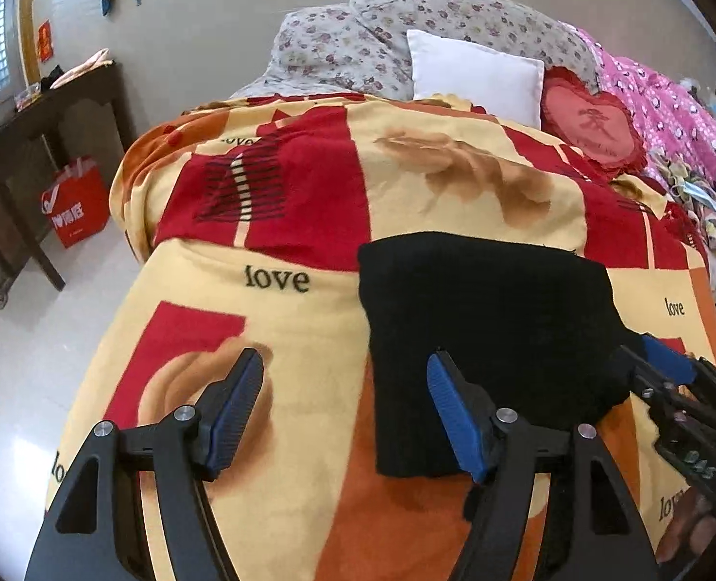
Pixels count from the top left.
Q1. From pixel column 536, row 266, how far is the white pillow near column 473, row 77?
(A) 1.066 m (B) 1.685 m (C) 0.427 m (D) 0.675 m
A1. (D)

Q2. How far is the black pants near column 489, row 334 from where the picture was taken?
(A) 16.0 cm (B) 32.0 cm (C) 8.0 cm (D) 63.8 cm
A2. (A)

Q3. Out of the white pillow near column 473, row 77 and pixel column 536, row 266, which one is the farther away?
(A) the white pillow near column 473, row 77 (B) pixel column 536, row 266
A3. (A)

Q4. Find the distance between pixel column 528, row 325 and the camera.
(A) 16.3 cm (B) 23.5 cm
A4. (A)

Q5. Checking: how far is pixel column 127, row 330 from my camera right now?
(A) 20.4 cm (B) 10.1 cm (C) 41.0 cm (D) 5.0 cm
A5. (A)

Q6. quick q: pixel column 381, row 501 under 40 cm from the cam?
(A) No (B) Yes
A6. (B)

